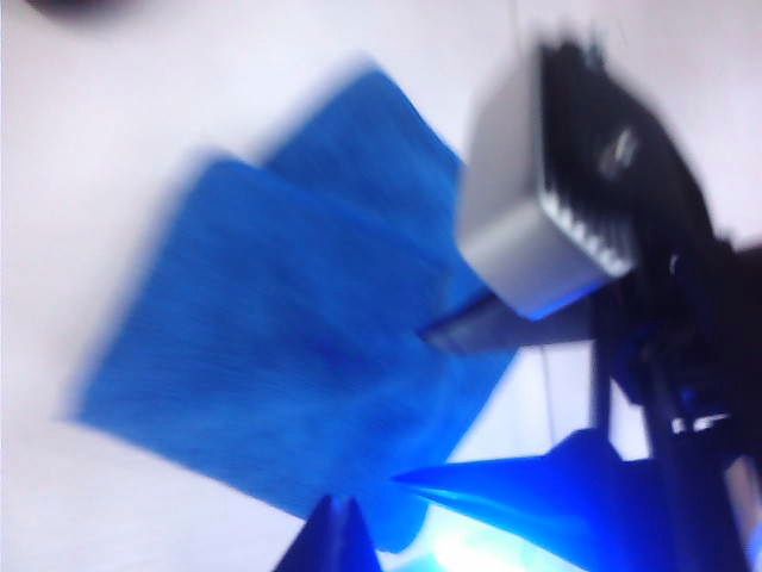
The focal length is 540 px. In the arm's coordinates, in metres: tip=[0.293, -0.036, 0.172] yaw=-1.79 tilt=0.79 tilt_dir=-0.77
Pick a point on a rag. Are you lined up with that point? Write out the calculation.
Rag: at (275, 359)
Where the gripper would land, going straight down: (208, 425)
Gap right in the image: about 0.023 m
Gap up in the image: about 0.026 m
Image right, in the arm's axes = (cos(yaw), sin(yaw)) = (cos(-1.79), sin(-1.79)) = (-0.217, -0.976)
Image up, in the arm's axes = (-sin(yaw), cos(yaw)) = (0.976, -0.217)
Move = gap right * image right + gap up * image up = 0.023 * (-0.217, -0.976) + 0.026 * (0.976, -0.217) = (0.020, -0.028) m
Target = tip + move = (0.293, -0.036) + (0.020, -0.028) = (0.313, -0.064) m
Length of the move = sqrt(0.020^2 + (-0.028)^2) = 0.034 m
Lined up (within 0.02 m)? 0.034 >= 0.02, so no
